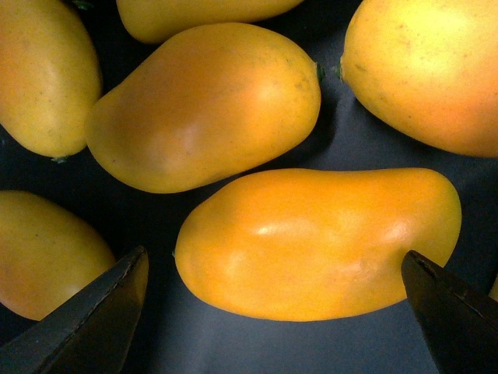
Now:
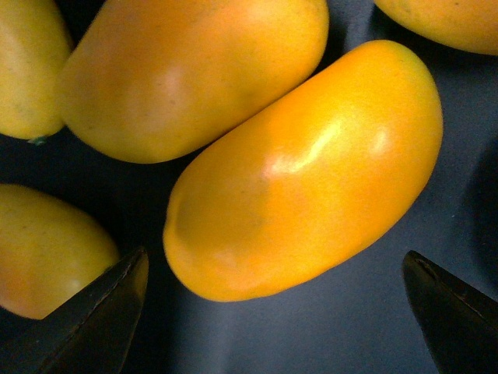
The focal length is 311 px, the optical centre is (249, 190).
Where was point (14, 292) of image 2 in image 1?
[18, 293]
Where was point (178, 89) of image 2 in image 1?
[194, 144]
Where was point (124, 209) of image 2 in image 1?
[127, 226]
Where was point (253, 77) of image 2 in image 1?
[255, 143]
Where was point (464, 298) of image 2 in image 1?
on the gripper
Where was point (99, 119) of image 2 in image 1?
[123, 155]
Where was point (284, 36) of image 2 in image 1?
[283, 116]
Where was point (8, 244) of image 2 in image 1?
[20, 248]
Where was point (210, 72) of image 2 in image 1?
[222, 135]
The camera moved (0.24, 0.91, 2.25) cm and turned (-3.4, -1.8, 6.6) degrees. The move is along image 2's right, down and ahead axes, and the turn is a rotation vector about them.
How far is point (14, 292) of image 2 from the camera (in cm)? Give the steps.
In image 1: (18, 293)
Lens distortion: small
Corrected for the turn = (18, 293) rotated by (3.4, 1.8, -6.6) degrees = (49, 295)
Shift in x = 49 - 14 = 35 px
Pixels from centre = 49 - 249 = -200 px
Depth = (focal length * move right - pixels from centre * move ahead) / shift = (311 * 0.24 - (-200) * 2.25) / 35 = (74.64 - (-450)) / 35 = 524.64 / 35 = 15.0 cm
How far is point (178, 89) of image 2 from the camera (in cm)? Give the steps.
In image 1: (194, 144)
Lens distortion: small
Corrected for the turn = (194, 144) rotated by (3.4, 1.8, -6.6) degrees = (198, 131)
Shift in y = 131 - 89 = 42 px
Pixels from centre = 131 - 190 = -59 px
Depth = (focal length * move down - pixels from centre * move ahead) / shift = (311 * 0.91 - (-59) * 2.25) / 42 = (283.01 - (-132.75)) / 42 = 415.76 / 42 = 9.9 cm
